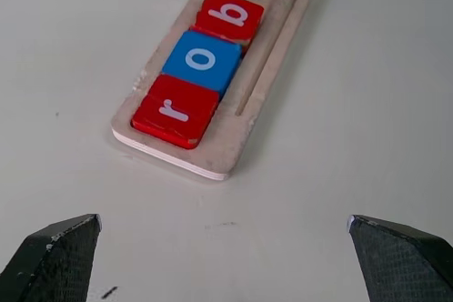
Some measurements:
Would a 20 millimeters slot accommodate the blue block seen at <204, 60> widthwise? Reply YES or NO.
NO
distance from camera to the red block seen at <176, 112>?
16.2 centimeters
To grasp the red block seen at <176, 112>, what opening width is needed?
3.1 centimeters
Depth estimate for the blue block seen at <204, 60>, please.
17.4 centimeters
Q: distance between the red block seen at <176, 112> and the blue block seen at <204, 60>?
3.4 centimeters
